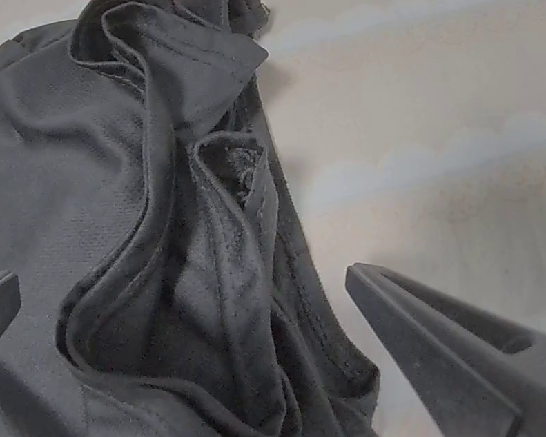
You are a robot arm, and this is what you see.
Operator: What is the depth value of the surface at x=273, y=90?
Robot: 16cm
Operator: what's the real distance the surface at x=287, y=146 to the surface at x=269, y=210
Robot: 4cm
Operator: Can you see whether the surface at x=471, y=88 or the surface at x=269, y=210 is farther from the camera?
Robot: the surface at x=471, y=88
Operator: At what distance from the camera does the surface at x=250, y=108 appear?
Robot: 15cm
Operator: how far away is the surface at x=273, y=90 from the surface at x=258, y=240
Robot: 7cm
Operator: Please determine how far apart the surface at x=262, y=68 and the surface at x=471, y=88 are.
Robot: 10cm
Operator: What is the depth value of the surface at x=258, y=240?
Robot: 12cm
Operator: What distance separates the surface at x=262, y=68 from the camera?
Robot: 16cm
